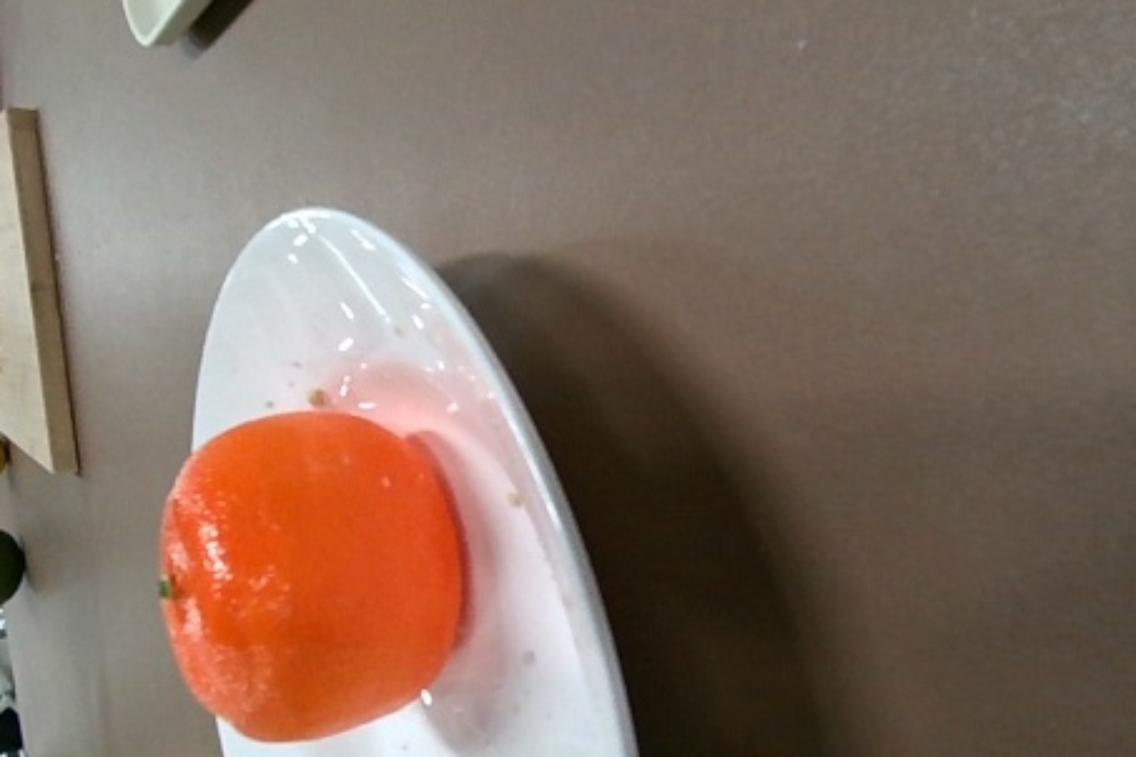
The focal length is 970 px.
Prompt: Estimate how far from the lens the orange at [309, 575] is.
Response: About 20.0 cm

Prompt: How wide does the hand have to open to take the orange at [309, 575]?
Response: About 6.8 cm

